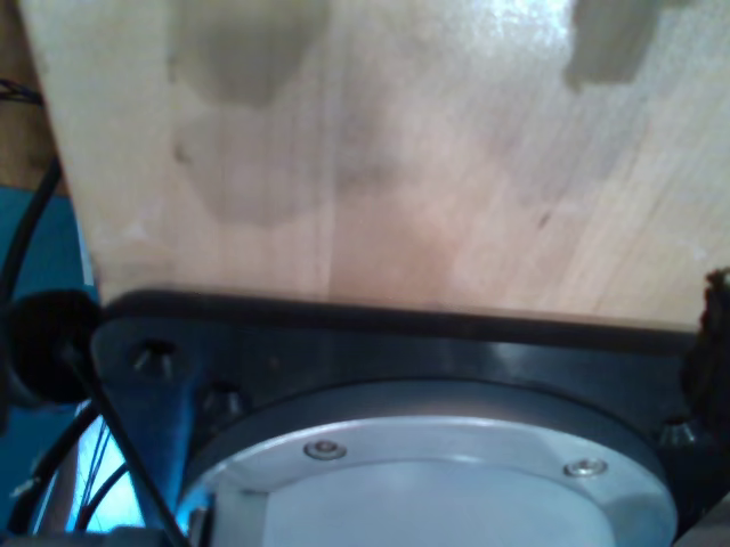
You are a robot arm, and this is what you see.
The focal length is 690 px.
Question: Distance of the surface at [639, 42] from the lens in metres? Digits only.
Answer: 0.094

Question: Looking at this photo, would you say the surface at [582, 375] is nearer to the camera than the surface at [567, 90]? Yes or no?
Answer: no

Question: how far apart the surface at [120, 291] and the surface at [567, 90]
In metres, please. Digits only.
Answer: 0.088

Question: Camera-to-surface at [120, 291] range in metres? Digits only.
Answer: 0.133

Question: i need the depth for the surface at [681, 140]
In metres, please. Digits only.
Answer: 0.105

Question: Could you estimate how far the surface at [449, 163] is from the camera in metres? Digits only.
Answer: 0.109

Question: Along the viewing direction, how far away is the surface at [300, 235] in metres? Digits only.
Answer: 0.121

